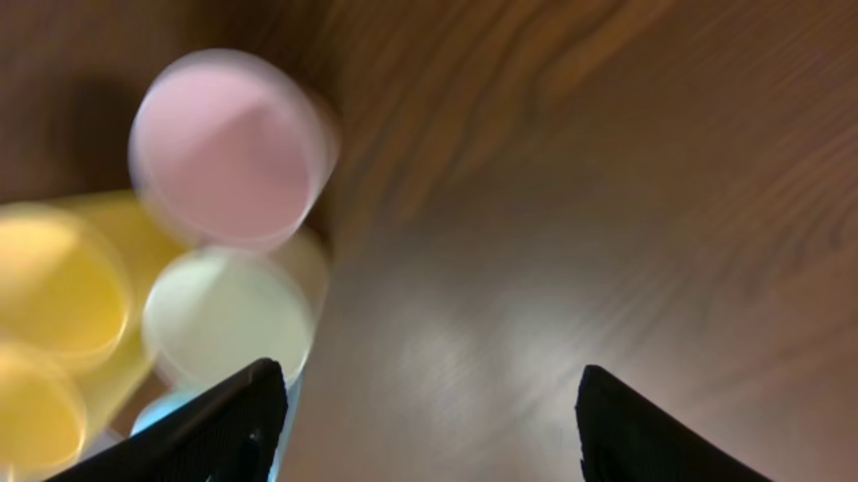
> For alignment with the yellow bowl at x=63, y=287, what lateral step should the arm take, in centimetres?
left by 17
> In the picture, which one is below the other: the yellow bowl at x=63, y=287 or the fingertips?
the fingertips
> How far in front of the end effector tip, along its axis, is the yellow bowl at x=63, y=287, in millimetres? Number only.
104
